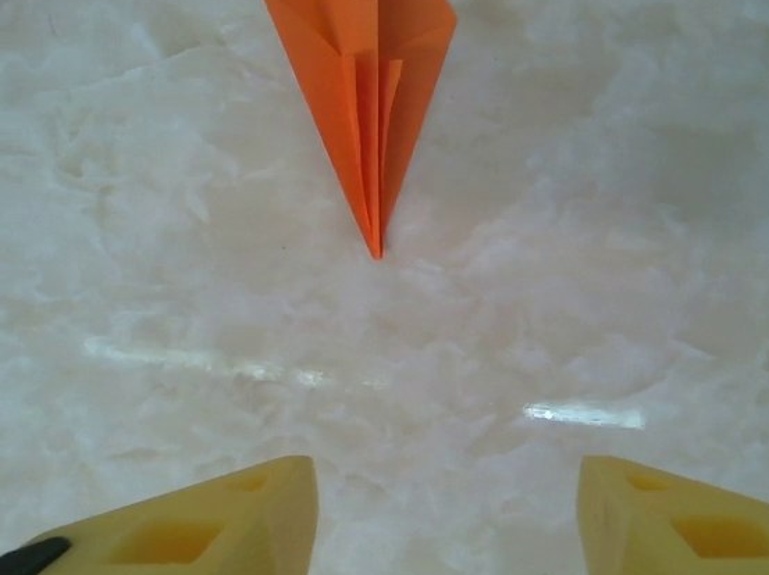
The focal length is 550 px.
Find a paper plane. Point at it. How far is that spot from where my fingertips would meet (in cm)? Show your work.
Where the fingertips would meet: pixel (449, 481), depth: about 9.3 cm
Paper plane: pixel (359, 61), depth: about 26.0 cm
Forward = object depth - fingertip depth = 26.0 - 9.3 = 16.7 cm
Right of the fingertips: about -4.2 cm
Down from the fingertips: about -13.7 cm
Straight-line distance = sqrt(forward^2 + right^2 + down^2) = sqrt(16.7^2 + (-4.2)^2 + (-13.7)^2) = 22.0 cm
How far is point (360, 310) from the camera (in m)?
0.258
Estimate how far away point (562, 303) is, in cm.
26.0
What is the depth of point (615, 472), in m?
0.081
